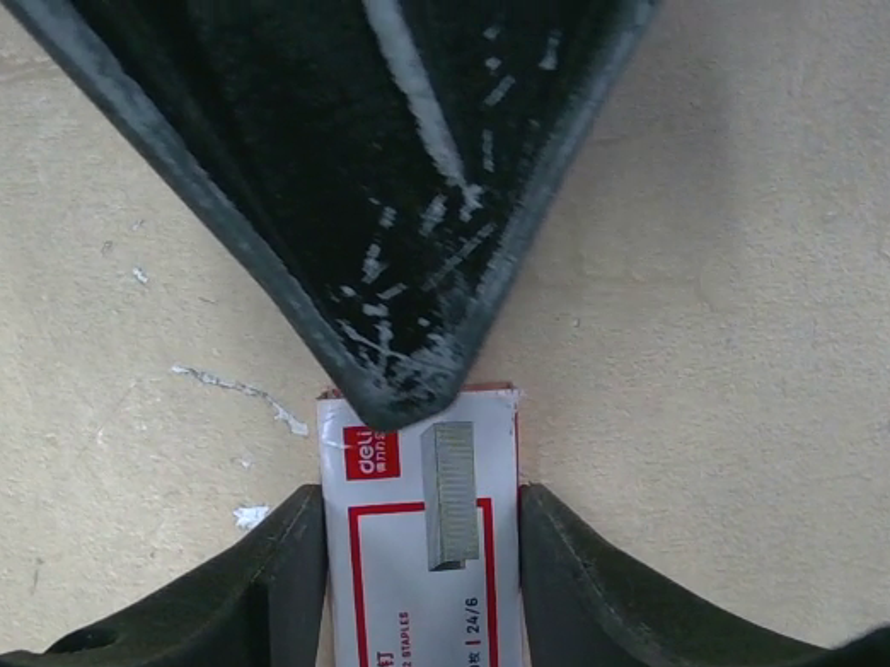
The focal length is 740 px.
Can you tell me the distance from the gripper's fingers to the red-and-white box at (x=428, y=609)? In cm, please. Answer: 2.2
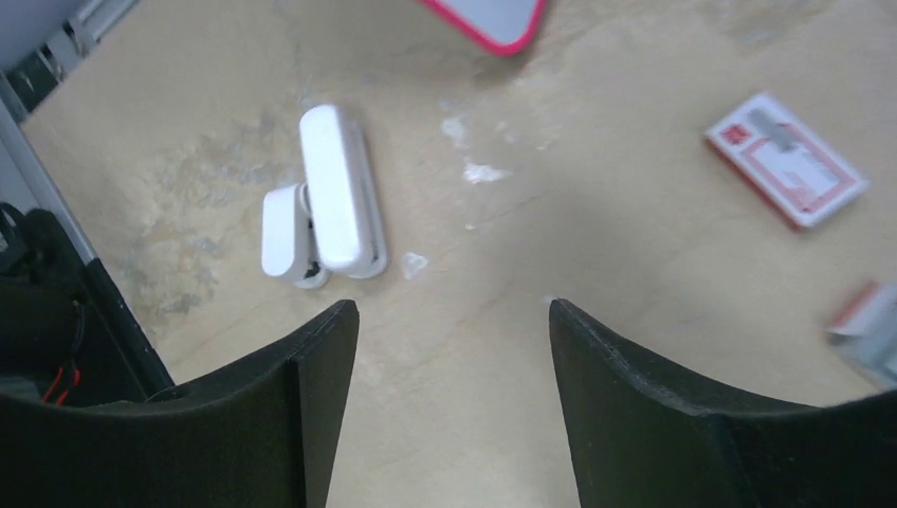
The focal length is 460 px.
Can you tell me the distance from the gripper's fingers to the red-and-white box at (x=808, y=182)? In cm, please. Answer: 20.1
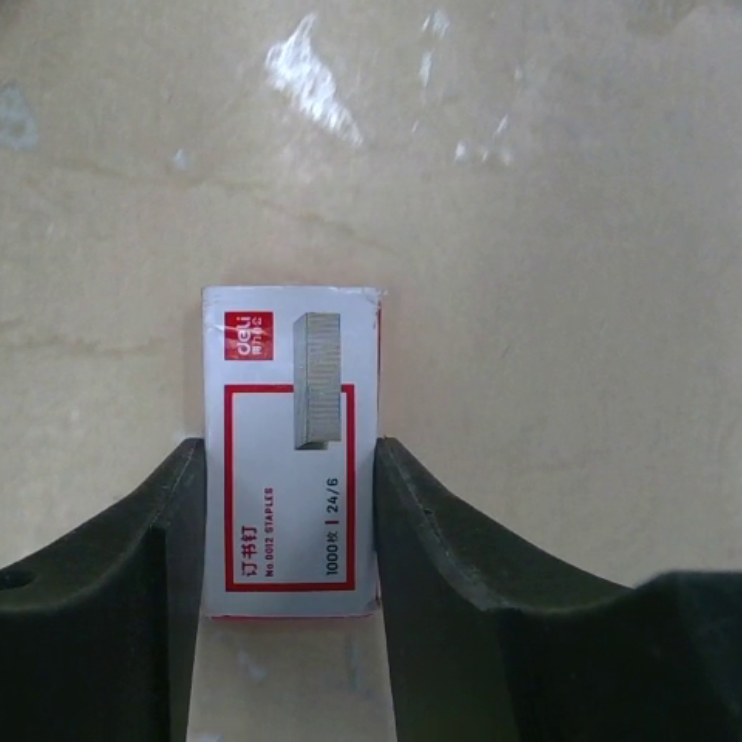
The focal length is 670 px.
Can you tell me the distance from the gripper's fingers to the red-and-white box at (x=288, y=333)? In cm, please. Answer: 2.7
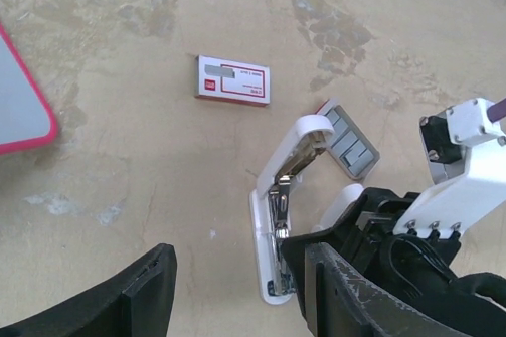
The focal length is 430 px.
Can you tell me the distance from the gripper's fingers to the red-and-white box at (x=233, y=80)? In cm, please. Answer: 27.2
